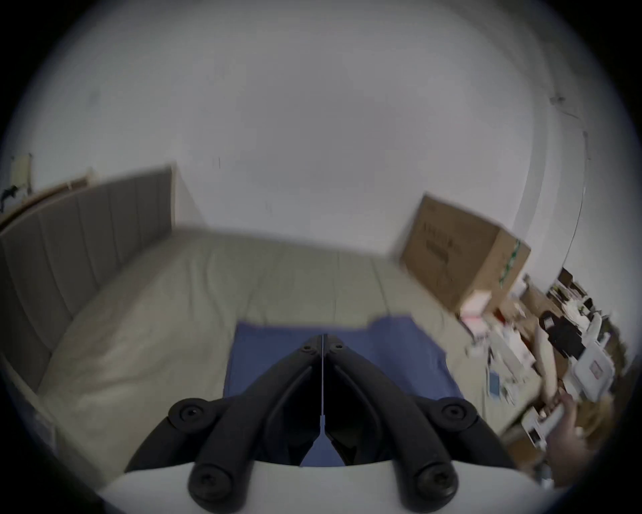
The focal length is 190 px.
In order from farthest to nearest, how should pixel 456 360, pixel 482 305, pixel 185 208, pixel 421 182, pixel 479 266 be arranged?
pixel 421 182
pixel 185 208
pixel 482 305
pixel 479 266
pixel 456 360

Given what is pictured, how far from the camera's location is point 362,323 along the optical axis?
601 millimetres

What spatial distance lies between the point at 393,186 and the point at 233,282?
99.6 cm

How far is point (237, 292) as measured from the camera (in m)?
0.571

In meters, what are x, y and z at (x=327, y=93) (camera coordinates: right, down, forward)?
(0.034, -0.851, 0.741)

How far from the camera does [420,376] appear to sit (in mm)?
438

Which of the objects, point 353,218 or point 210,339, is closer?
point 210,339

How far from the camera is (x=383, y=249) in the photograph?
1.240 metres

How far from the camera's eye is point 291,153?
2.881ft

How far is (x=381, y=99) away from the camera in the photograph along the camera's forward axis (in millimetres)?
780

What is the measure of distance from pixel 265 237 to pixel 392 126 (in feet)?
3.153

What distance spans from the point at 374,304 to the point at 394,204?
68.8cm

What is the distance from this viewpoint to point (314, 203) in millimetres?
1027

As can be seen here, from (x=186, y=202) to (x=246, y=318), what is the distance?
0.849 m

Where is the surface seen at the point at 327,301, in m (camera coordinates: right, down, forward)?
(0.023, 0.152, 0.659)

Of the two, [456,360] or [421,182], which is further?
[421,182]

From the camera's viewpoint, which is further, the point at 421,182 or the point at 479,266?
the point at 421,182

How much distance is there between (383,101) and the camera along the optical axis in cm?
78.4

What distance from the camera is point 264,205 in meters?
0.987

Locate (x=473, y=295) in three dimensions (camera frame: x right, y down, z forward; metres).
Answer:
(0.745, 0.186, 0.724)

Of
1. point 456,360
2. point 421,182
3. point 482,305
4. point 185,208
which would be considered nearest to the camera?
point 456,360

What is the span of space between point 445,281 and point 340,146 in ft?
2.946

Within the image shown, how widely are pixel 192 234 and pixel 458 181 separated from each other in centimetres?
169.9
